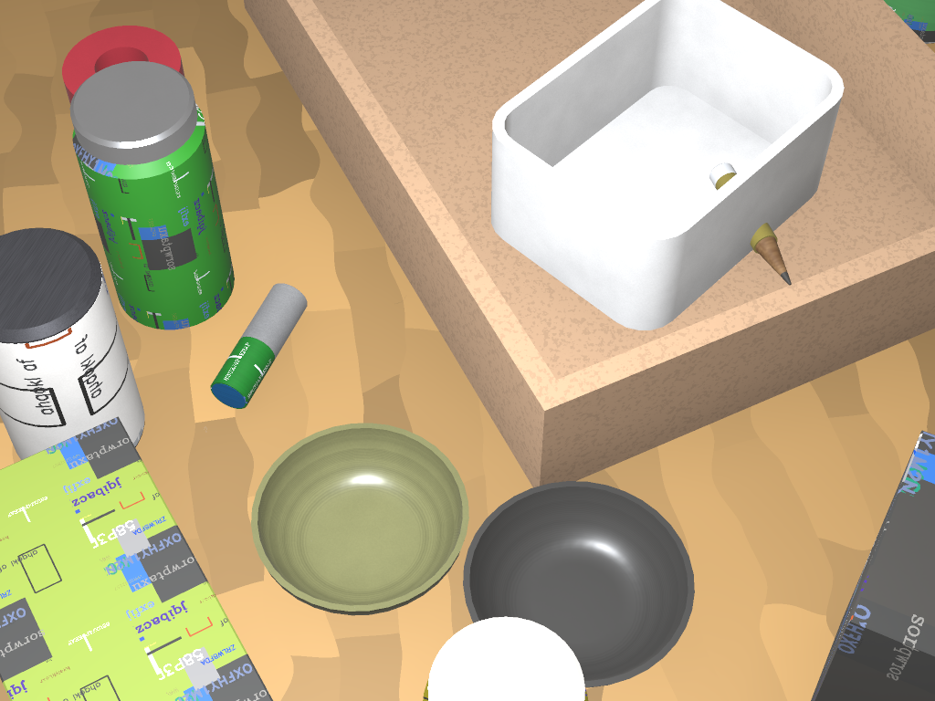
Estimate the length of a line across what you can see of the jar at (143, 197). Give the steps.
Physical span ≈ 6.1 cm
Edge pixels: (93, 212), (214, 177)
Span in the image = √((214 - 93)² + (212 - 177)²) = 126 px
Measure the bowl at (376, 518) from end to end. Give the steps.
Physical span ≈ 10.1 cm
Edge pixels: (251, 518), (468, 518)
Span in the image = 468 - 251 = 217 px
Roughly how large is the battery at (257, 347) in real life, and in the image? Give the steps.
Physical span ≈ 7.3 cm
Edge pixels: (223, 403), (295, 289)
Span in the image = √((295 - 223)² + (403 - 289)²) = 135 px
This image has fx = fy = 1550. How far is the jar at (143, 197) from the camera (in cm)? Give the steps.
Depth = focal length × physical span / span in the image = 1550 × 6.1 / 126 = 75.0 cm
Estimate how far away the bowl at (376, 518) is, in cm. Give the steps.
Depth = focal length × physical span / span in the image = 1550 × 10.1 / 217 = 72.1 cm
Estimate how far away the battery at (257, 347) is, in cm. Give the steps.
Depth = focal length × physical span / span in the image = 1550 × 7.3 / 135 = 83.8 cm
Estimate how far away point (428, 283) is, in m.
0.806
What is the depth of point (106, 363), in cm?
71.4
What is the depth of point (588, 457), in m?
0.754
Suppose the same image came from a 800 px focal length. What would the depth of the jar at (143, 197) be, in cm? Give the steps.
Depth = focal length × physical span / span in the image = 800 × 6.1 / 126 = 38.7 cm
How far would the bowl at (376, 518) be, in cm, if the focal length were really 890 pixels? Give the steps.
Depth = focal length × physical span / span in the image = 890 × 10.1 / 217 = 41.4 cm
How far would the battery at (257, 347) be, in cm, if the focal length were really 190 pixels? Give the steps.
Depth = focal length × physical span / span in the image = 190 × 7.3 / 135 = 10.3 cm
